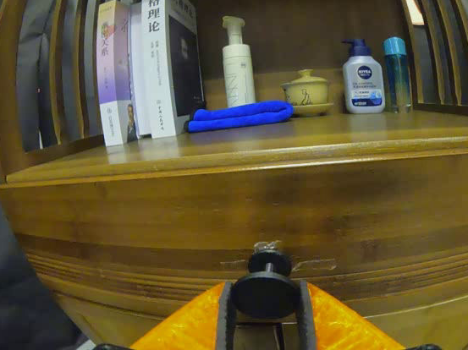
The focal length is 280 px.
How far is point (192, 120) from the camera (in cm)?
33.3
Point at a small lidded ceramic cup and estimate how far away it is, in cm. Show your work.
Pixel: (306, 91)
Opposite edges: (284, 94), (329, 91)
Size in pixels = sqrt((329 - 284)^2 + (94 - 91)^2) = 45 px
Physical size: about 6.7 cm
Distance from the camera = focal length * physical size / size in pixels = 280 * 6.7 / 45 = 41.7 cm
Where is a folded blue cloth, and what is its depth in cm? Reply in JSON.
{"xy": [240, 115], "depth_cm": 33.0}
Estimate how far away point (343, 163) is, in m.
0.146
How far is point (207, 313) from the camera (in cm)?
10.4
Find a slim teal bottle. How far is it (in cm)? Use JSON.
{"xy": [397, 73], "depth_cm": 37.2}
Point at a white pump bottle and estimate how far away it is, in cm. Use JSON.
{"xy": [237, 66], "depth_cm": 36.6}
